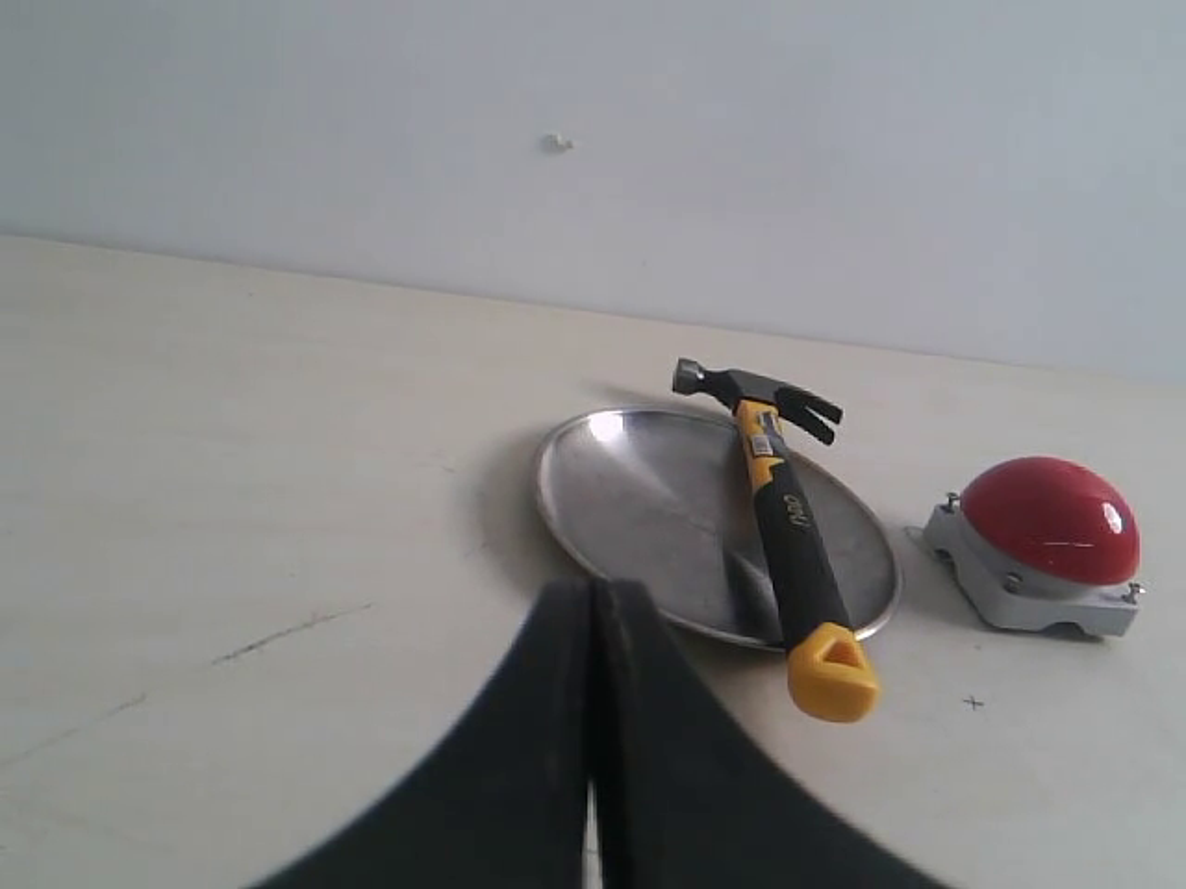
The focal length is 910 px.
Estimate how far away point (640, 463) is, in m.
0.531
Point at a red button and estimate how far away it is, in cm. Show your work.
Pixel: (1044, 510)
Edges: (1036, 567), (1074, 464)
Apparent size = √((1074 − 1036)² + (567 − 464)²) = 110 px
True size ≈ 6.2 cm
Distance from the camera = focal length × true size ÷ apparent size = 910 × 6.2 ÷ 110 = 51.3 cm
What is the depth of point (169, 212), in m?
0.627
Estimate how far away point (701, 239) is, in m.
0.719
